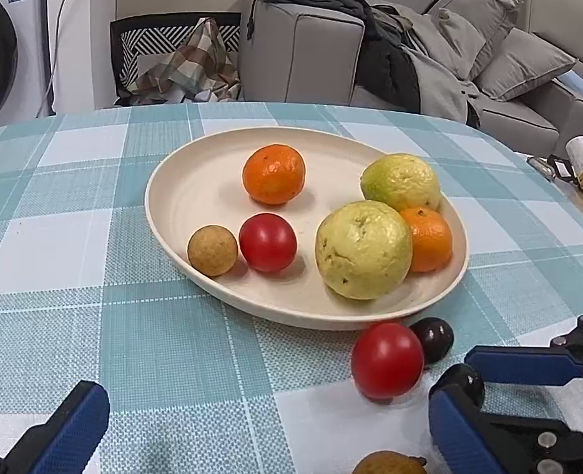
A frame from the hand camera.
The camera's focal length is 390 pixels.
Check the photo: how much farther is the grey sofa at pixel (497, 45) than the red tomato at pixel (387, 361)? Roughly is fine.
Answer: Around 105 centimeters, I think.
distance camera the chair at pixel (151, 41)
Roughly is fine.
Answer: About 133 centimeters.
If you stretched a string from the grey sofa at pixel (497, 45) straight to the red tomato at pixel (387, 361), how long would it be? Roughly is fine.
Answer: The distance is about 153 centimeters.
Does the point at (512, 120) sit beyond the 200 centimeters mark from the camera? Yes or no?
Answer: No.
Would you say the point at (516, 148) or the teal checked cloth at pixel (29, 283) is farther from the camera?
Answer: Looks like the point at (516, 148).
